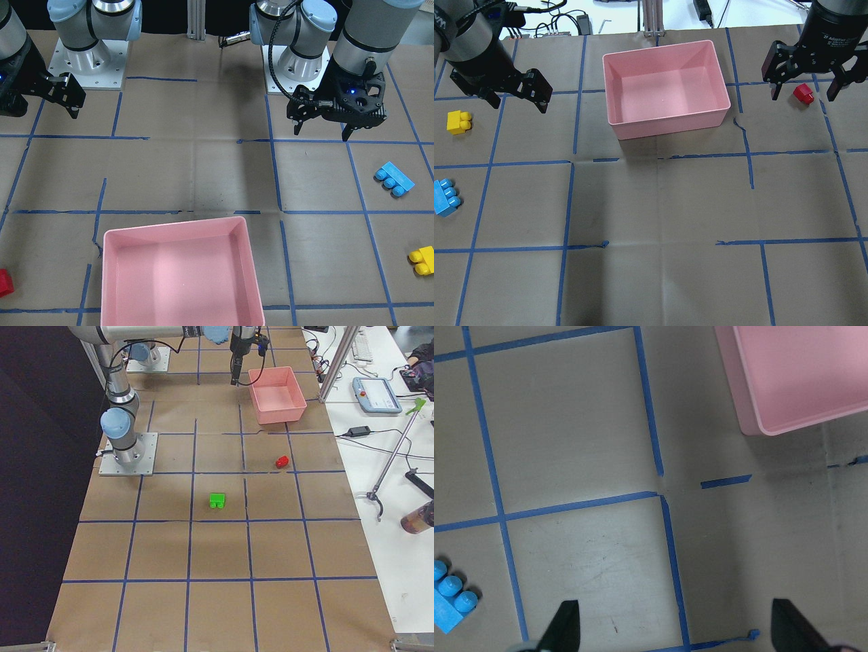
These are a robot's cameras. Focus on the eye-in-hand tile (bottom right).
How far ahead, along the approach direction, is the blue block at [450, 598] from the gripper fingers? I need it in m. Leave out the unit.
0.28
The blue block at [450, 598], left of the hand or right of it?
left
